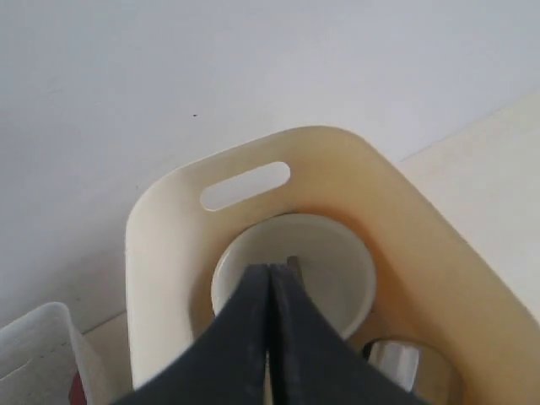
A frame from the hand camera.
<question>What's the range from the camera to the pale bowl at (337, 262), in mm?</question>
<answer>363 mm</answer>
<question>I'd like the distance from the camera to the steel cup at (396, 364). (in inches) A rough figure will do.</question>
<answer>10 in</answer>
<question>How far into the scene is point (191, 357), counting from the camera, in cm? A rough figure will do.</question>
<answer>7 cm</answer>
